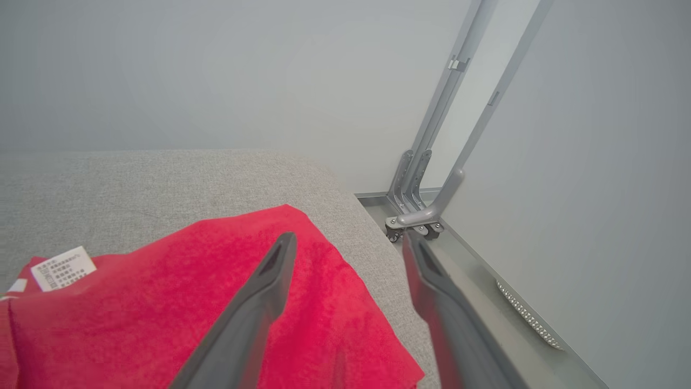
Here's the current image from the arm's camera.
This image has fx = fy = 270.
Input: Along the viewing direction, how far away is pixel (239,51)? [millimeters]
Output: 495 millimeters
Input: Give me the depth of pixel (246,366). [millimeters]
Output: 61 millimeters
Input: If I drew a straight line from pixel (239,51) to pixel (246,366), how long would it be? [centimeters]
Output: 58.0 centimeters
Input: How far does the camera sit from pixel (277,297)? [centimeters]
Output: 8.1 centimeters
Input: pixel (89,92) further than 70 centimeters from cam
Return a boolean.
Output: false
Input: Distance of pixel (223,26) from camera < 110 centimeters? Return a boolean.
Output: true
